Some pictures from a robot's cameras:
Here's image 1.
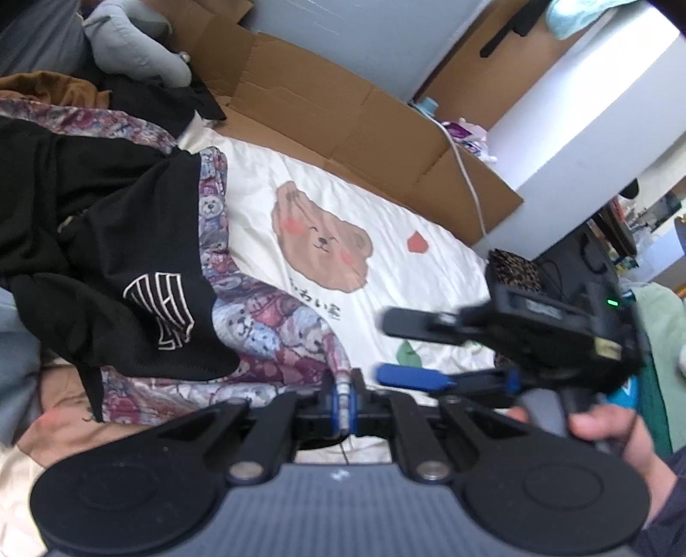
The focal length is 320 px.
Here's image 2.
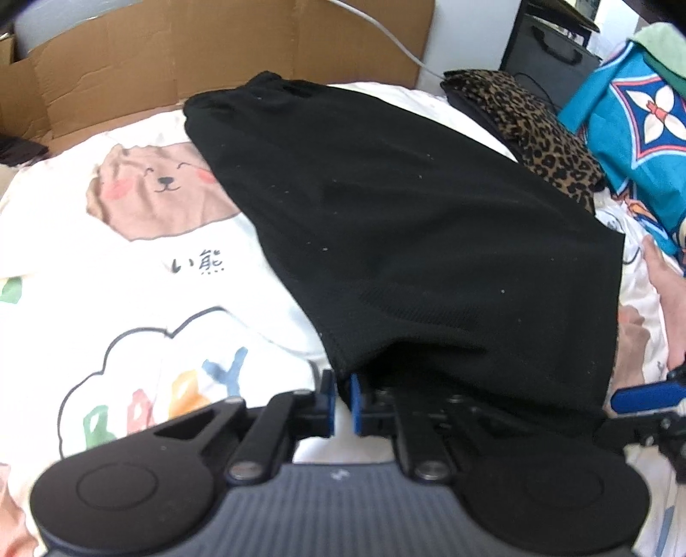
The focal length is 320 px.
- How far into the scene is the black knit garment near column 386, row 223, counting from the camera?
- roughly 24.1 centimetres
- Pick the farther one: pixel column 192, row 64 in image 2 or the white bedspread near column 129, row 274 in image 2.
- pixel column 192, row 64 in image 2
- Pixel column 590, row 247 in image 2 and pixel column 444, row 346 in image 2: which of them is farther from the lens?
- pixel column 590, row 247 in image 2
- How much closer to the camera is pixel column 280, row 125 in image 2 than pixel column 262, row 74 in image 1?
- 27.9 centimetres
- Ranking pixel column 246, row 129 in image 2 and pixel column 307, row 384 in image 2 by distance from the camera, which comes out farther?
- pixel column 246, row 129 in image 2
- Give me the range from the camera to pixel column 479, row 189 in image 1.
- roughly 66.6 centimetres
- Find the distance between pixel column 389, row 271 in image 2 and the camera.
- roughly 21.7 centimetres
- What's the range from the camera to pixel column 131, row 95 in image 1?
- roughly 34.6 centimetres
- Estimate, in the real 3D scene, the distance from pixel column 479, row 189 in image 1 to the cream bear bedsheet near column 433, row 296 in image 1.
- roughly 29.5 centimetres
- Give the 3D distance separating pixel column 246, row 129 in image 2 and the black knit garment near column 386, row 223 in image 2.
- roughly 17.5 centimetres
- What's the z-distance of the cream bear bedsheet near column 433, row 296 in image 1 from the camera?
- roughly 61.9 centimetres
